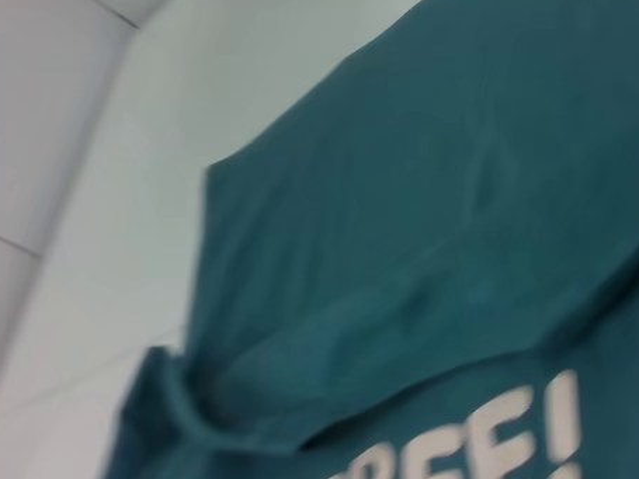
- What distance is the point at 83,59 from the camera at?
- 1.206m
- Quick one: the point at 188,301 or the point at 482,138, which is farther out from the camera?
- The point at 188,301
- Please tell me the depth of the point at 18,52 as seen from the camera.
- 1.142m
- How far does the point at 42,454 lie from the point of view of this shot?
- 0.770m
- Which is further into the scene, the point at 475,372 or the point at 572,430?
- The point at 475,372
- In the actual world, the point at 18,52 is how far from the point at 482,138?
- 0.840m
